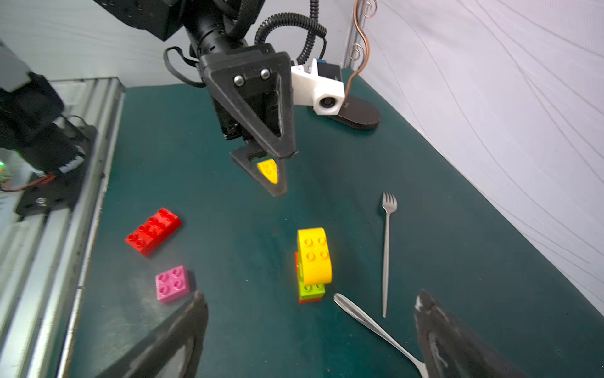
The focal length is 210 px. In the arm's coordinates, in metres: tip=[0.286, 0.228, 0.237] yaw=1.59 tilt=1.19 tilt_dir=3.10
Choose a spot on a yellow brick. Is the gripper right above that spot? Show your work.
Yellow brick: pixel (315, 261)
Going straight down, the gripper lands at: (279, 357)
Gap right in the picture ≈ 0.030 m
Gap up in the picture ≈ 0.077 m
Picture right, in the arm's axes = (cos(yaw), sin(yaw)) = (cos(1.59), sin(1.59)) = (-0.019, 1.000)
Picture up, in the arm's axes = (-sin(yaw), cos(yaw)) = (-1.000, -0.019)
Move = gap right × picture right + gap up × picture up = 0.030 × (-0.019, 1.000) + 0.077 × (-1.000, -0.019) = (-0.078, 0.029) m
Goal = tip + move = (0.286, 0.228) + (-0.078, 0.029) = (0.208, 0.257) m
Distance to move = √((-0.078)² + 0.029²) = 0.083 m
Lined up (within 0.02 m)? 0.083 ≥ 0.02, so no
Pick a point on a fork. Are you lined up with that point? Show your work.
Fork: pixel (388, 201)
Going straight down, the gripper lands at: (279, 357)
Gap right in the picture ≈ 0.196 m
Gap up in the picture ≈ 0.235 m
Picture right, in the arm's axes = (cos(yaw), sin(yaw)) = (cos(1.59), sin(1.59)) = (-0.019, 1.000)
Picture up, in the arm's axes = (-sin(yaw), cos(yaw)) = (-1.000, -0.019)
Move = gap right × picture right + gap up × picture up = 0.196 × (-0.019, 1.000) + 0.235 × (-1.000, -0.019) = (-0.239, 0.192) m
Goal = tip + move = (0.286, 0.228) + (-0.239, 0.192) = (0.047, 0.420) m
Distance to move = √((-0.239)² + 0.192²) = 0.307 m
Lined up (within 0.02 m)? 0.307 ≥ 0.02, so no
